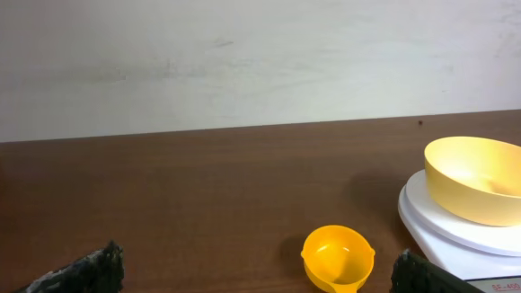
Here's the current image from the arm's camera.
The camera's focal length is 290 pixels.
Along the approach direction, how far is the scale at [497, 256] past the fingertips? 0.132 meters ahead.
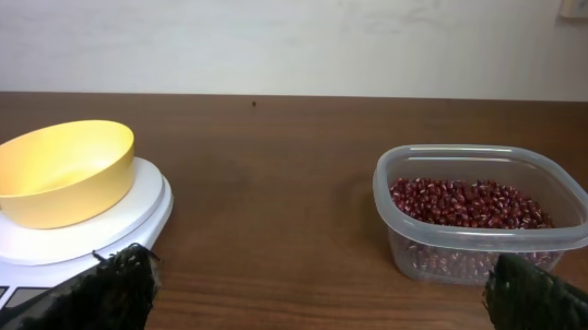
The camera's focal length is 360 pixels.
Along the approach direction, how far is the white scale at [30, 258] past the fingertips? 0.135 meters ahead.
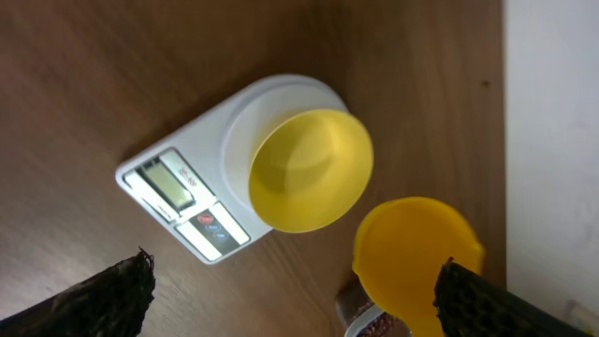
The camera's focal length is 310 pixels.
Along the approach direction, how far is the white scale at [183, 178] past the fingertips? 0.183 meters ahead.
